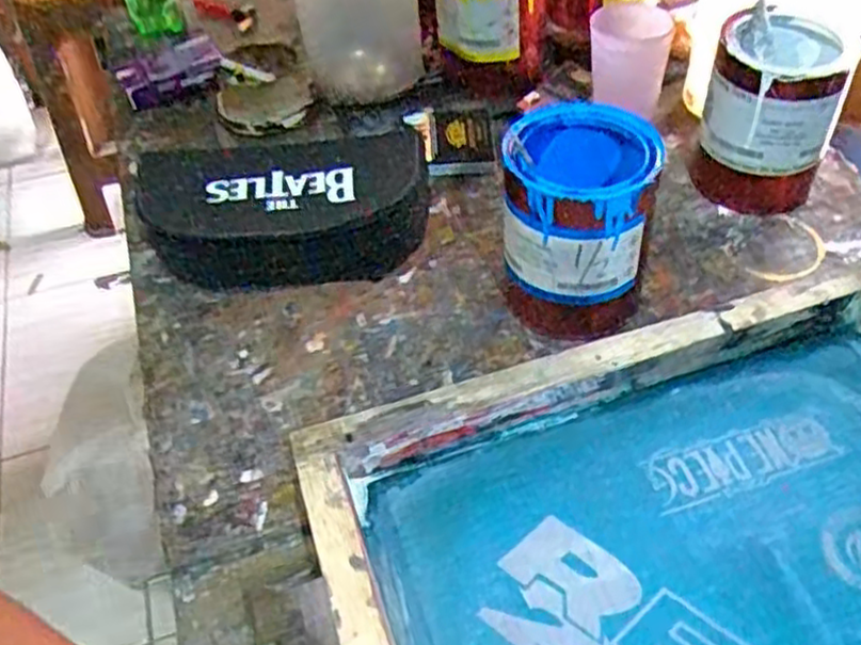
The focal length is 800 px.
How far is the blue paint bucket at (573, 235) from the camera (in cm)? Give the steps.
Endpoints: (583, 101), (583, 338)
Real size ≈ 17.4 cm
Size in pixels = 338 - 101 = 237 px
Depth = focal length * real size / size in pixels = 800 * 17.4 / 237 = 58.7 cm
